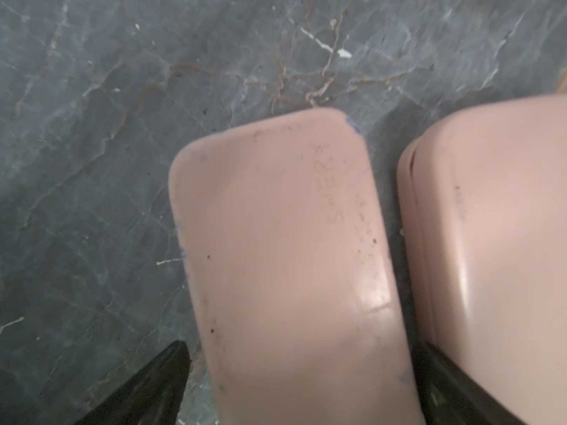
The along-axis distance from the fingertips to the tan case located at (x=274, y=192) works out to 0.4 inches.
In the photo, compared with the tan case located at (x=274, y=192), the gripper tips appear lower.
